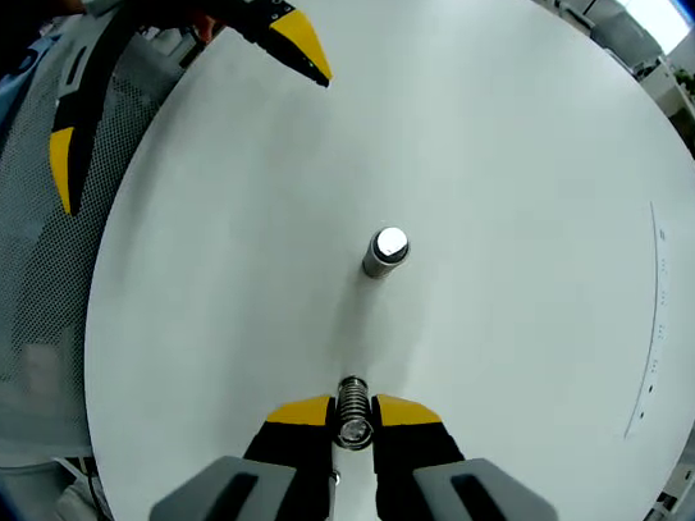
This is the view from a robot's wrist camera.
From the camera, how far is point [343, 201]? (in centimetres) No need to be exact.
~16 centimeters.
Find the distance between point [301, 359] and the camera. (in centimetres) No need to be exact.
~15 centimeters.
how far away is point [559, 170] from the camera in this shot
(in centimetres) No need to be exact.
~17 centimeters.
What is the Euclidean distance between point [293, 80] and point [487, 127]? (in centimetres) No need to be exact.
~16 centimeters.
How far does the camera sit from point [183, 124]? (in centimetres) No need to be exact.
~18 centimeters.
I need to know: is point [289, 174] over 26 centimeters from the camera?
No.
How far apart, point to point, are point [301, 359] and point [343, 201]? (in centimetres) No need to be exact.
~10 centimeters.
